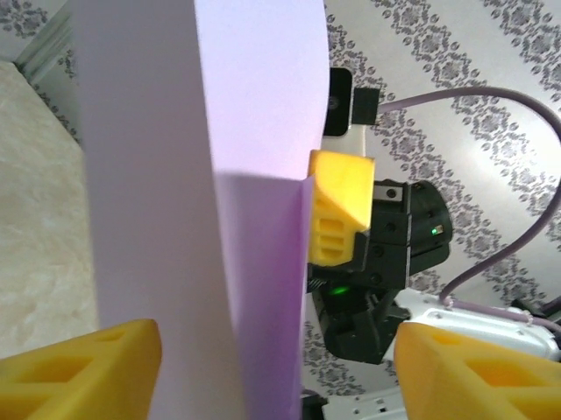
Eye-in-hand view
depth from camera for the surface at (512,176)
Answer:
63.9 centimetres
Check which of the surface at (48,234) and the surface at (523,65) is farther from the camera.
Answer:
the surface at (523,65)
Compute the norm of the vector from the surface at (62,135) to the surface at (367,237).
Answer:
64.9 centimetres
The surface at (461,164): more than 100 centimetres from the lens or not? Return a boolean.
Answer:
false
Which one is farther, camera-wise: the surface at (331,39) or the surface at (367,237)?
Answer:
the surface at (331,39)
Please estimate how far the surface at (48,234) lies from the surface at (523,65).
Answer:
81.0 centimetres
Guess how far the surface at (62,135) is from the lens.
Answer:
61.7 centimetres
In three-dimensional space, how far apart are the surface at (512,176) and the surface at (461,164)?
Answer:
9.6 centimetres
